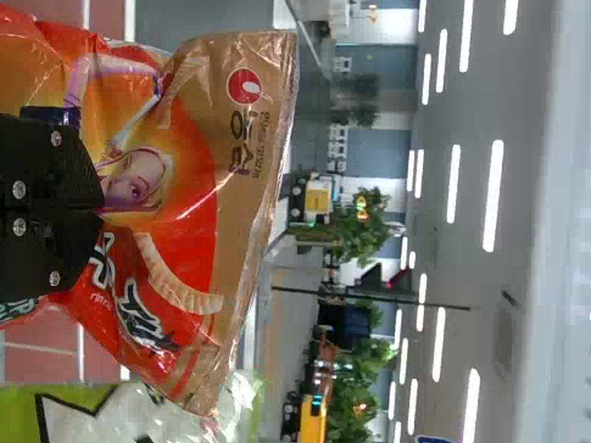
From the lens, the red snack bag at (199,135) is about 168 millimetres away.
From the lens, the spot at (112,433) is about 246 millimetres away.
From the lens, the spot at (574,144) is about 236 millimetres away.
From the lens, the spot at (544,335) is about 247 millimetres away.
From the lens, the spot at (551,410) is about 251 millimetres away.
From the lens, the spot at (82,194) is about 154 millimetres away.
